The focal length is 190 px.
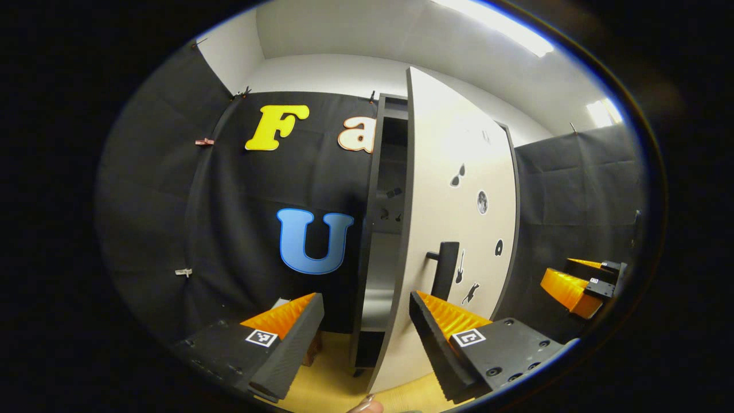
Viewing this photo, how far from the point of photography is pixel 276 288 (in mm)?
684

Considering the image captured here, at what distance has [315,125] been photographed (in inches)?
30.19

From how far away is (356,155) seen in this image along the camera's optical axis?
78.4 centimetres

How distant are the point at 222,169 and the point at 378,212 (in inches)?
29.52

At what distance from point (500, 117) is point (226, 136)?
2074 millimetres

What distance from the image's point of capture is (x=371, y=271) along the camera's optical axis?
2.053 feet

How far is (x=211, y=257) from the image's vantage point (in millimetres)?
615

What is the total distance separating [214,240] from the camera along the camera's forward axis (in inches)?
24.67

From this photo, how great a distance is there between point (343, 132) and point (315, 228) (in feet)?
1.684

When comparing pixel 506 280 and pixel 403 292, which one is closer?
pixel 403 292

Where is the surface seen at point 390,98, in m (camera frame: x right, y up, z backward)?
(0.064, 0.322, -0.385)

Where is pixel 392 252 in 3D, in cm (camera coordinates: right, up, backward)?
(9.9, -17.4, -64.1)

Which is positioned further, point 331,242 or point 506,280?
point 331,242

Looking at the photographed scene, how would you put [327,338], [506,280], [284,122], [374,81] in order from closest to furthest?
[506,280]
[327,338]
[284,122]
[374,81]

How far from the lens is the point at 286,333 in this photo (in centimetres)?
7.5

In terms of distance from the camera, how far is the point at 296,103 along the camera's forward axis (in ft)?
2.476

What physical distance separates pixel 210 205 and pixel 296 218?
17.45 inches

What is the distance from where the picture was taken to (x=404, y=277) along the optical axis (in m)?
0.158

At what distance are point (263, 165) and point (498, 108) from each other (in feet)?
6.525

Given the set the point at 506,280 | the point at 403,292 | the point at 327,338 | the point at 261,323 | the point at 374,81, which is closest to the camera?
the point at 261,323

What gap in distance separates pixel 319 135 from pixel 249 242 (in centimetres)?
63.3

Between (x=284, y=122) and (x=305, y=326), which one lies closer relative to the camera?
(x=305, y=326)

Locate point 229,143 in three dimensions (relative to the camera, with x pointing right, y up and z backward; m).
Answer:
(-0.670, 0.374, -0.662)
